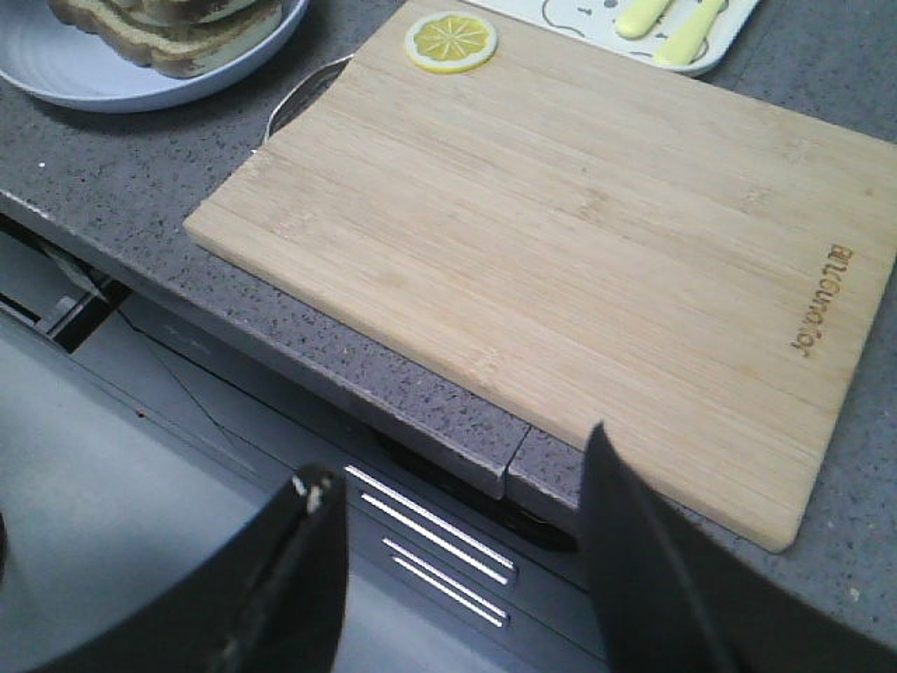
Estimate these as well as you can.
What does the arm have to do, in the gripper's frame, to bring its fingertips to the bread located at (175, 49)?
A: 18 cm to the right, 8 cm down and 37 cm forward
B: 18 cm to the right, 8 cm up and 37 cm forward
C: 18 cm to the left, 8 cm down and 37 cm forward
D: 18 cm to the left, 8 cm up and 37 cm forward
D
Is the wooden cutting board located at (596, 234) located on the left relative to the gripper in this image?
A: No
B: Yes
A
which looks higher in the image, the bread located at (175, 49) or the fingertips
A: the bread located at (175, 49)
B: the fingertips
A
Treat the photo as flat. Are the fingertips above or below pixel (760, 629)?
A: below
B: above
B
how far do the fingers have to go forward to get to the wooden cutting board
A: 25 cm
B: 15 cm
A
